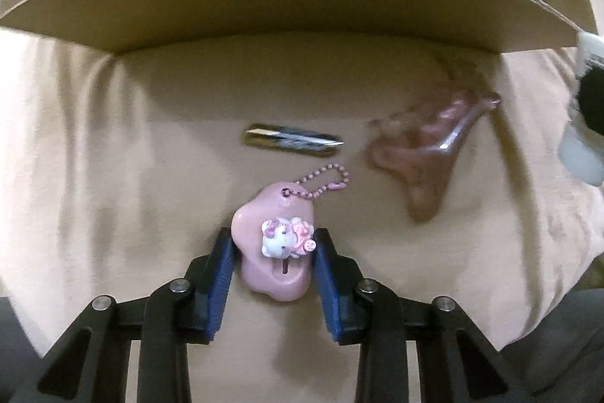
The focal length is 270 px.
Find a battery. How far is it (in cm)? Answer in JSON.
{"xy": [293, 141], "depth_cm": 12.4}
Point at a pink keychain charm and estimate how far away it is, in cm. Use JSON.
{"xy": [272, 282], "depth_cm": 10.6}
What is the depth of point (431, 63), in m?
0.128
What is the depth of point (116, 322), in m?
0.062
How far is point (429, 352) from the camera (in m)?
0.054
